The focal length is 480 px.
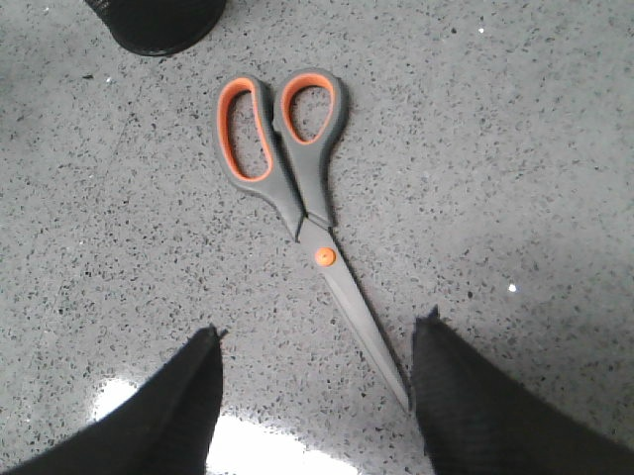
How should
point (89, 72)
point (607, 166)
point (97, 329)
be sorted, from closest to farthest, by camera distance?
point (607, 166) < point (97, 329) < point (89, 72)

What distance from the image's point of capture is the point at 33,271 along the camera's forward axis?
279mm

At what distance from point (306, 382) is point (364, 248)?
0.072 m

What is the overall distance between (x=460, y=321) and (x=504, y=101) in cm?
12.0

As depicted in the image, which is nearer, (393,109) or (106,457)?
(106,457)

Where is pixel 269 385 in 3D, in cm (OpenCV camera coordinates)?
(-2.5, 7.7, 23.7)

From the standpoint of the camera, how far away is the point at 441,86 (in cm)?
27.0

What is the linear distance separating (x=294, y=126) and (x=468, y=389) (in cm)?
22.0

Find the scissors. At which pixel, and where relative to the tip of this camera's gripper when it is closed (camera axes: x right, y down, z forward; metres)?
(296, 167), offset (-0.014, -0.064, 0.143)

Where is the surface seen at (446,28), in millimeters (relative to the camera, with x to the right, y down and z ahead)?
(72, -115, 282)

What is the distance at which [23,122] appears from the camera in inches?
12.34

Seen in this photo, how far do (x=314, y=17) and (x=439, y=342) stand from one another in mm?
256

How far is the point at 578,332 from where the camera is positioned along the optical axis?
0.220m

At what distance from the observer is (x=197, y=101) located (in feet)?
0.974

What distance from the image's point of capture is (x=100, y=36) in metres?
0.326

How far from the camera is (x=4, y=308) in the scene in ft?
0.901

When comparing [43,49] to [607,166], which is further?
[43,49]

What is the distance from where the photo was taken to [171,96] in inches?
11.84
